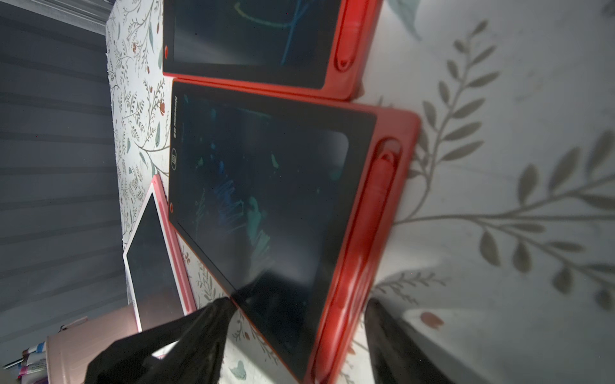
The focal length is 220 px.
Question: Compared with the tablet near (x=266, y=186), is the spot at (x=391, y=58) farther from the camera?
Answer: No

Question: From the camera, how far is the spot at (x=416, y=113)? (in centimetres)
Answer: ~7.6cm

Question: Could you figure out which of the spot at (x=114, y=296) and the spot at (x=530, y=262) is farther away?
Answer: The spot at (x=114, y=296)

